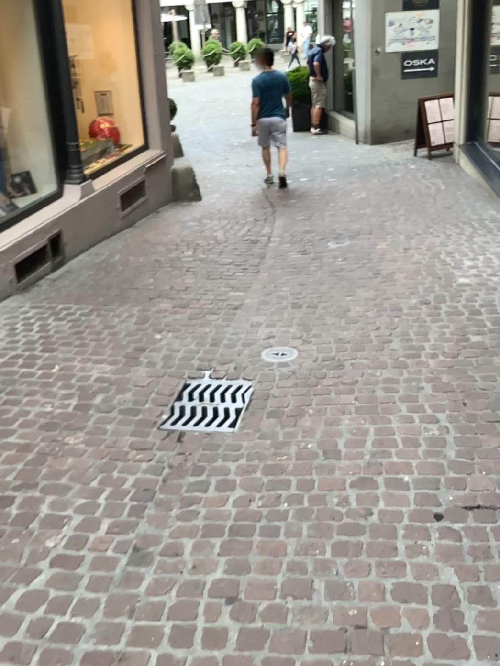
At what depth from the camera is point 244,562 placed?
8.45 ft

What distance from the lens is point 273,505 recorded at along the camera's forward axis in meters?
2.89

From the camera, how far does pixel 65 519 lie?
2862 millimetres

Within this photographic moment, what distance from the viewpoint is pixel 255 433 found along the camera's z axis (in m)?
3.47

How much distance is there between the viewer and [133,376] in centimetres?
413

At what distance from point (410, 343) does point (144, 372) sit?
4.83 feet

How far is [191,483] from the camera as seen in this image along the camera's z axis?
3084 mm

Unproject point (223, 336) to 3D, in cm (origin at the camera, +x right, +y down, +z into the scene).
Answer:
(-16, 2, 462)

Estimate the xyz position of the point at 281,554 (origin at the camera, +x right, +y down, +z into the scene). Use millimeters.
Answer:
(102, 735, 2596)

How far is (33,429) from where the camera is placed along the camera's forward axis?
3553mm

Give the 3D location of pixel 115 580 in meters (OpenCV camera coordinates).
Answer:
(-0.43, 0.80, 2.53)

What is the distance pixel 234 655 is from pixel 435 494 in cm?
103

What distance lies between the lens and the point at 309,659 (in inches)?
84.8

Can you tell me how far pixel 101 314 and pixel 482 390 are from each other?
8.14ft

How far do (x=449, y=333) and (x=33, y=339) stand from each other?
7.99 ft

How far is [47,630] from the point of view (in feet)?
7.63
